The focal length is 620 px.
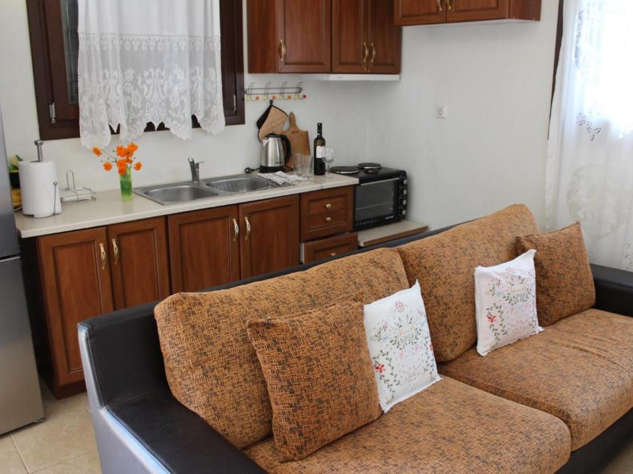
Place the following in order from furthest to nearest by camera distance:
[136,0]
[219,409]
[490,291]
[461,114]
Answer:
[461,114]
[136,0]
[490,291]
[219,409]

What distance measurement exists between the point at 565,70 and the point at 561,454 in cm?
213

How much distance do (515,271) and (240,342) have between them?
1.33 metres

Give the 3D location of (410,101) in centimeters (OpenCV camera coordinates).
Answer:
(64, -92, 423)

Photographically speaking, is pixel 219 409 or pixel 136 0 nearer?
pixel 219 409

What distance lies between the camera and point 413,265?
94.7 inches

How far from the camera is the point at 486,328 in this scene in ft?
8.22

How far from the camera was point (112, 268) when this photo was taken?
9.92ft

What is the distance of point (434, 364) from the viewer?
225 centimetres

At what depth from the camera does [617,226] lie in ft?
10.8

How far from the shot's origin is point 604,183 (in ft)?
10.8

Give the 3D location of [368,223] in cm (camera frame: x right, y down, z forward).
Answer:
(35, -9, 418)

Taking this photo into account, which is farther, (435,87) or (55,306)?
(435,87)

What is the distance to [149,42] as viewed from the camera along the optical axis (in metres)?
3.37

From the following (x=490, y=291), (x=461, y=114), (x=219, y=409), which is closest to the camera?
(x=219, y=409)

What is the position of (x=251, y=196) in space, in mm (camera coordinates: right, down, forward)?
(-354, -225, 3417)

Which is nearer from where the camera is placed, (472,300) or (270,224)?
(472,300)

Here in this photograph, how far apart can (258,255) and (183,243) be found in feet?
1.59

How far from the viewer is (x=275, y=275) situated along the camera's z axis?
7.36 ft

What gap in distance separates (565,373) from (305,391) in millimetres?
1130

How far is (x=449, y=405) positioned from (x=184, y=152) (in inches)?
92.4

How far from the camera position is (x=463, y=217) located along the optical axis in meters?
4.09

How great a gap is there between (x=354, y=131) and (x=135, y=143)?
1.65 meters
